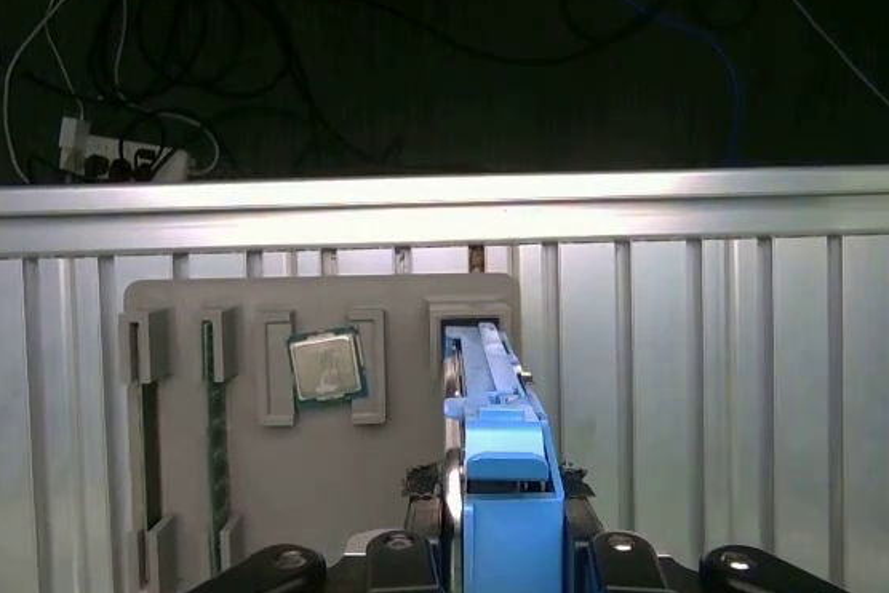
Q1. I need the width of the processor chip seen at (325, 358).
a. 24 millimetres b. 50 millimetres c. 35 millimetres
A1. c. 35 millimetres

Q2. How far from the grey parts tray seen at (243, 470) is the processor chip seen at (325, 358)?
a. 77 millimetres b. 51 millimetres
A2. a. 77 millimetres

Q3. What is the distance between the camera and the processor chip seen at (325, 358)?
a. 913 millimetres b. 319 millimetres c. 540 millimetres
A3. b. 319 millimetres

